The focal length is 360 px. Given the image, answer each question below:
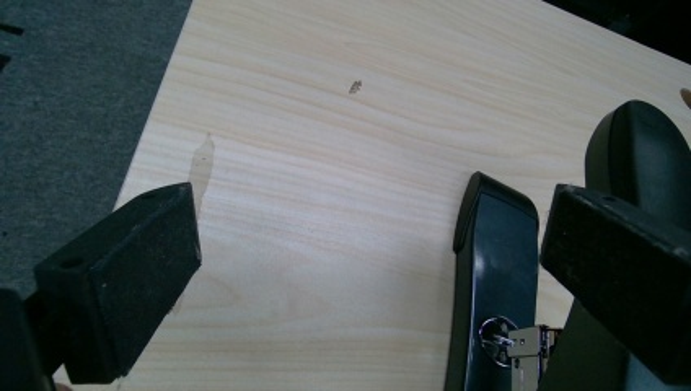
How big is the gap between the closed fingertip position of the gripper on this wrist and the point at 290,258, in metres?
0.08

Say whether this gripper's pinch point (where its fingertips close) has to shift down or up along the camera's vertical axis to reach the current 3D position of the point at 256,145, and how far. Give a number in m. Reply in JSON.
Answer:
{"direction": "up", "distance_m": 0.029}

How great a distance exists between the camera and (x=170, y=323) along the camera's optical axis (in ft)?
0.47

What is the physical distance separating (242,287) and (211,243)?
0.03 meters

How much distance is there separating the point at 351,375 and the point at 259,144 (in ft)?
0.41

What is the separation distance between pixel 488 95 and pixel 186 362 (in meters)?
0.28

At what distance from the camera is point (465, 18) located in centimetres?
32.8

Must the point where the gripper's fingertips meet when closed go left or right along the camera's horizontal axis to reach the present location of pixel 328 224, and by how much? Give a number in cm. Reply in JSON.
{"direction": "left", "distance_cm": 1.9}

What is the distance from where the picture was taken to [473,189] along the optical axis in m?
0.22

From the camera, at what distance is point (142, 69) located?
97.6cm

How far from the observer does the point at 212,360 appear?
0.473 ft

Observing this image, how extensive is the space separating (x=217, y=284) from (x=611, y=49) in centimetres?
49.4

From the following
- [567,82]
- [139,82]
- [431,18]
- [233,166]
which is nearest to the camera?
[233,166]

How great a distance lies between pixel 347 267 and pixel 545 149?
0.20 m

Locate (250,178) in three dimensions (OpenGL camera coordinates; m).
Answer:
(-0.050, 0.009, -0.185)

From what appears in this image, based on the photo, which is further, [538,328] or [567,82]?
[567,82]

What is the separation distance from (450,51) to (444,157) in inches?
4.49

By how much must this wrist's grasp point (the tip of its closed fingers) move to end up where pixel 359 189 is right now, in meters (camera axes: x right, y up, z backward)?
(-0.002, 0.005, -0.093)

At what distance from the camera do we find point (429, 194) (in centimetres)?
22.1

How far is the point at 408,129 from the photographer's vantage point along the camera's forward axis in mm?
239

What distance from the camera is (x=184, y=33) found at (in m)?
0.21

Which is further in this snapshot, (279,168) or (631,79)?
(631,79)

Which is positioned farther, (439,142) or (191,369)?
(439,142)

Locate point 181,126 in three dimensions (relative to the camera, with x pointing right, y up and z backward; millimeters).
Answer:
(-86, 36, -184)

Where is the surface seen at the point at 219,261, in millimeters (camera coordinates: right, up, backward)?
(-58, -30, -161)

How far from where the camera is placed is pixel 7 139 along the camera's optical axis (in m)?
0.79

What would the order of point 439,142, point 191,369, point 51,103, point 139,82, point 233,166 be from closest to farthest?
point 191,369
point 233,166
point 439,142
point 51,103
point 139,82
